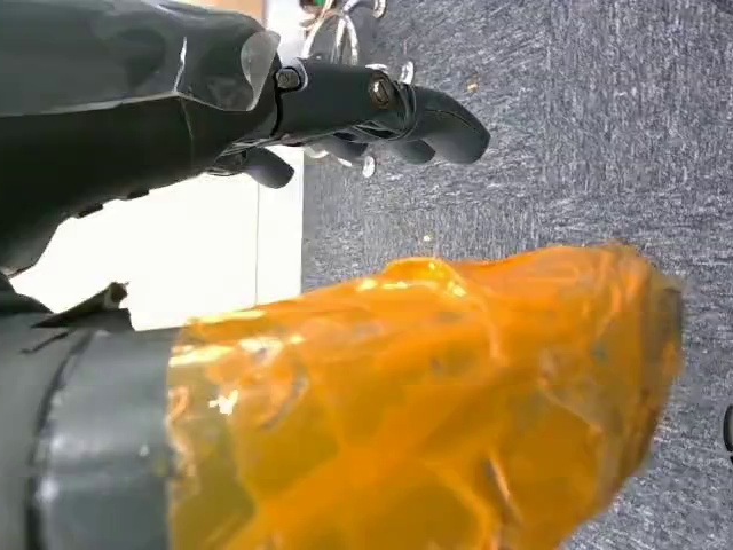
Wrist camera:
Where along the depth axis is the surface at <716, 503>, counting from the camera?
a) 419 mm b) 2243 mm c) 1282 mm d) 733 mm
a
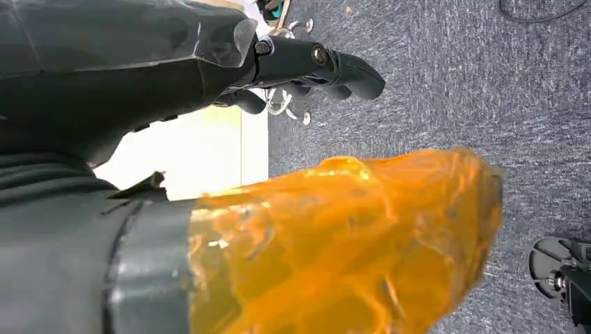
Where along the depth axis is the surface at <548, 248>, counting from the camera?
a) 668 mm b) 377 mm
b
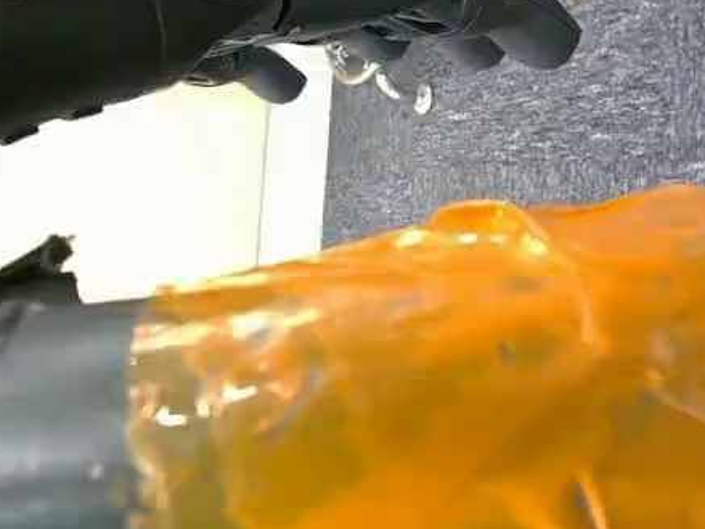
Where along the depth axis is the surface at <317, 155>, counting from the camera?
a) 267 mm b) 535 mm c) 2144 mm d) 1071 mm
d
